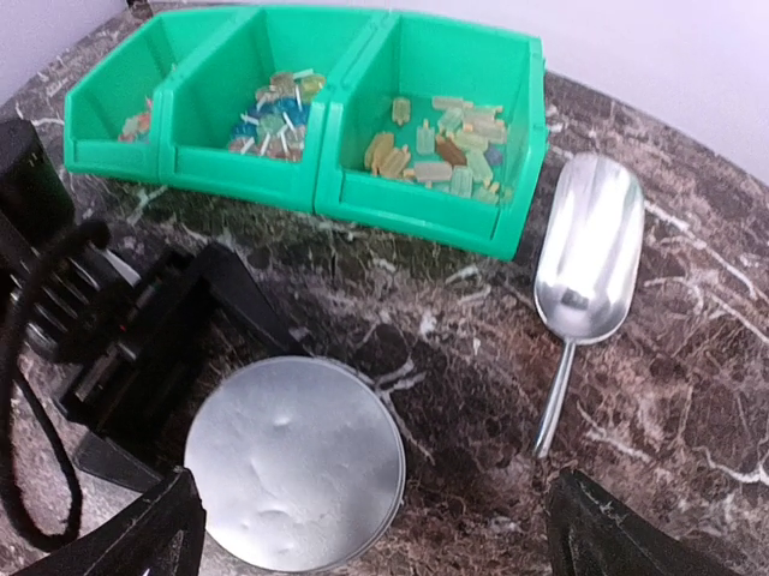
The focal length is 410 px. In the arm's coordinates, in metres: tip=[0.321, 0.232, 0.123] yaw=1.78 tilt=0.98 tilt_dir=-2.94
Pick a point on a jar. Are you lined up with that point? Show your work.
Jar: pixel (296, 462)
Where the gripper would land if it went straight down: (375, 500)
Offset right in the picture ~ -0.028 m
Offset up in the picture ~ 0.014 m
Picture right, in the arm's axes = (cos(yaw), sin(yaw)) = (cos(1.78), sin(1.78)) = (-0.208, 0.978)
Picture up, in the arm's axes = (-sin(yaw), cos(yaw)) = (-0.978, -0.208)
Move = offset right * picture right + offset up * picture up = -0.028 * (-0.208, 0.978) + 0.014 * (-0.978, -0.208) = (-0.008, -0.030) m
Goal = tip + move = (0.321, 0.232) + (-0.008, -0.030) = (0.313, 0.202) m
Distance to move = sqrt((-0.008)**2 + (-0.030)**2) = 0.031 m
Lined up (within 0.02 m)? 0.031 >= 0.02, so no
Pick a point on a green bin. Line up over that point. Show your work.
Green bin: pixel (407, 216)
Where the gripper would land if it went straight down: (375, 500)
Offset right in the picture ~ 0.020 m
Offset up in the picture ~ 0.150 m
Picture right, in the arm's axes = (cos(yaw), sin(yaw)) = (cos(1.78), sin(1.78)) = (-0.208, 0.978)
Picture up, in the arm's axes = (-sin(yaw), cos(yaw)) = (-0.978, -0.208)
Move = offset right * picture right + offset up * picture up = 0.020 * (-0.208, 0.978) + 0.150 * (-0.978, -0.208) = (-0.151, -0.012) m
Goal = tip + move = (0.321, 0.232) + (-0.151, -0.012) = (0.170, 0.220) m
Distance to move = sqrt((-0.151)**2 + (-0.012)**2) = 0.151 m
Lined up before moving (within 0.02 m)? 0.151 >= 0.02, so no
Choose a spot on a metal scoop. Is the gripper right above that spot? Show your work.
Metal scoop: pixel (589, 253)
Where the gripper would land if it went straight down: (375, 500)
Offset right in the picture ~ 0.124 m
Offset up in the picture ~ 0.122 m
Picture right, in the arm's axes = (cos(yaw), sin(yaw)) = (cos(1.78), sin(1.78)) = (-0.208, 0.978)
Picture up, in the arm's axes = (-sin(yaw), cos(yaw)) = (-0.978, -0.208)
Move = offset right * picture right + offset up * picture up = 0.124 * (-0.208, 0.978) + 0.122 * (-0.978, -0.208) = (-0.145, 0.096) m
Goal = tip + move = (0.321, 0.232) + (-0.145, 0.096) = (0.176, 0.328) m
Distance to move = sqrt((-0.145)**2 + 0.096**2) = 0.174 m
Lined up (within 0.02 m)? 0.174 >= 0.02, so no
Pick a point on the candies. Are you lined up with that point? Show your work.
Candies: pixel (437, 138)
Where the gripper would land if it went straight down: (375, 500)
Offset right in the picture ~ 0.051 m
Offset up in the picture ~ 0.250 m
Picture right, in the arm's axes = (cos(yaw), sin(yaw)) = (cos(1.78), sin(1.78)) = (-0.208, 0.978)
Picture up, in the arm's axes = (-sin(yaw), cos(yaw)) = (-0.978, -0.208)
Move = offset right * picture right + offset up * picture up = 0.051 * (-0.208, 0.978) + 0.250 * (-0.978, -0.208) = (-0.255, -0.002) m
Goal = tip + move = (0.321, 0.232) + (-0.255, -0.002) = (0.066, 0.230) m
Distance to move = sqrt((-0.255)**2 + (-0.002)**2) = 0.255 m
Lined up (within 0.02 m)? 0.255 >= 0.02, so no
